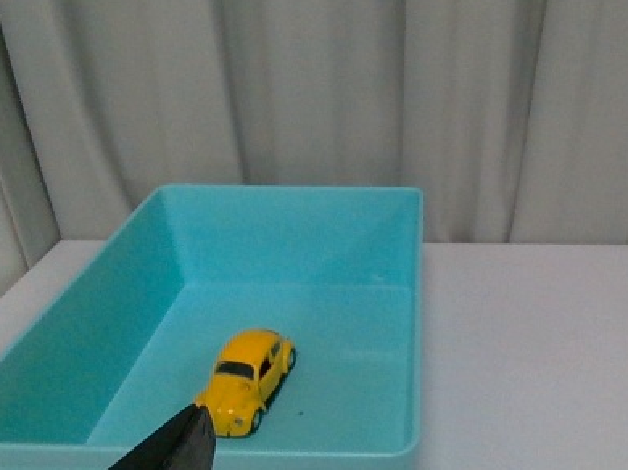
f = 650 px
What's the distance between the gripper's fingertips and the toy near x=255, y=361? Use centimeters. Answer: 34.9
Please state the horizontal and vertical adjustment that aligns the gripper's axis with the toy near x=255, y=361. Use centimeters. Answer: left by 10.8 / down by 19.6
